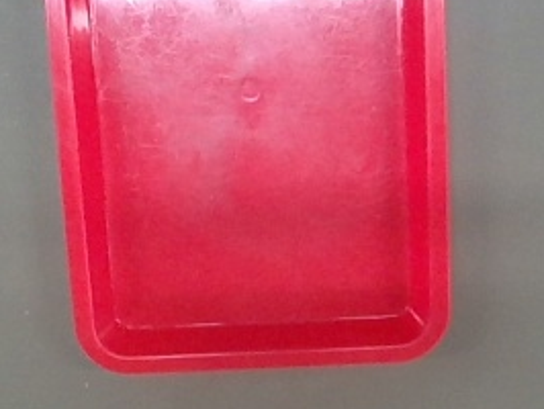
Roughly how far is the spot at x=131, y=373 from the spot at x=221, y=15 in the actual scene in centimeters? Return JSON.
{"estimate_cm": 26.2}
How far is the spot at x=140, y=5 from me, looking through this camera in centimeters? Return JSON.
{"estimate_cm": 54.9}
Please tell me the depth of the spot at x=35, y=264 as seen from the camera. (in centimeters) Return JSON.
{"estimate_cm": 58.4}
Determine whether the spot at x=526, y=9 is located at a distance greater than 100 cm from the camera. Return JSON.
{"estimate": false}
